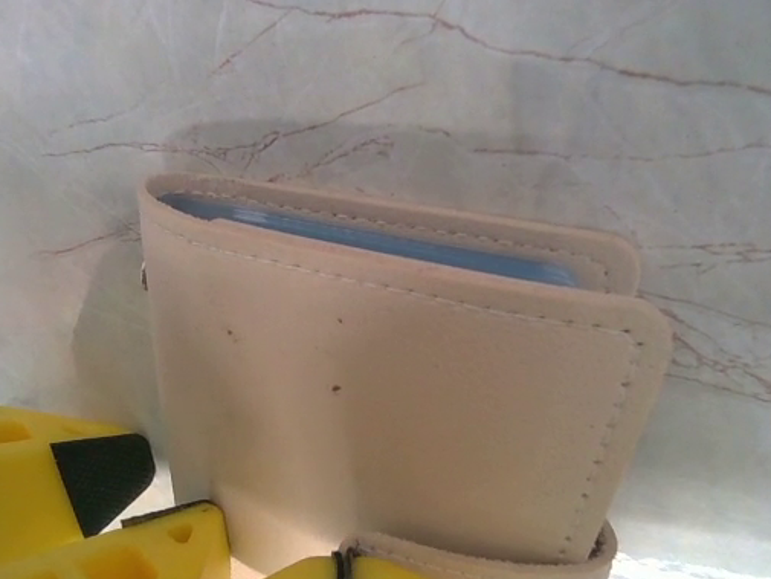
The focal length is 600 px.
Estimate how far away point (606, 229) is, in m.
0.078
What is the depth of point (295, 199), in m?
0.092
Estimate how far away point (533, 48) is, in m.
0.072
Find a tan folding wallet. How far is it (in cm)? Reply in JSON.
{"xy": [441, 417], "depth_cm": 8.4}
